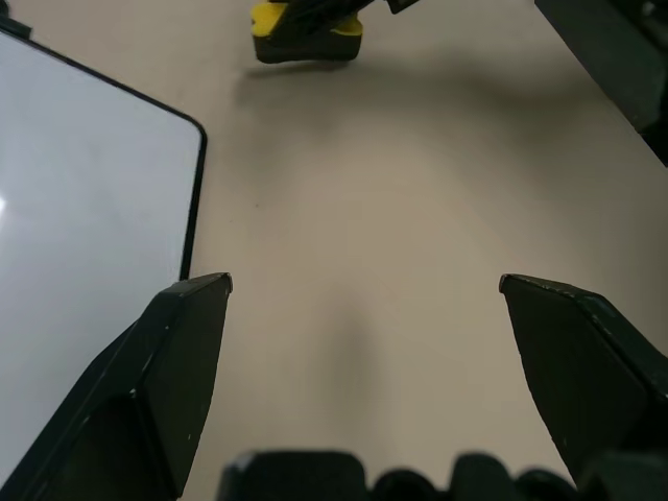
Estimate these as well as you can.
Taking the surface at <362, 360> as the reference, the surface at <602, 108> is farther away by 9.9 cm.
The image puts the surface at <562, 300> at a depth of 7.7 cm.
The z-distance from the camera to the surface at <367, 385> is 17.3 cm.
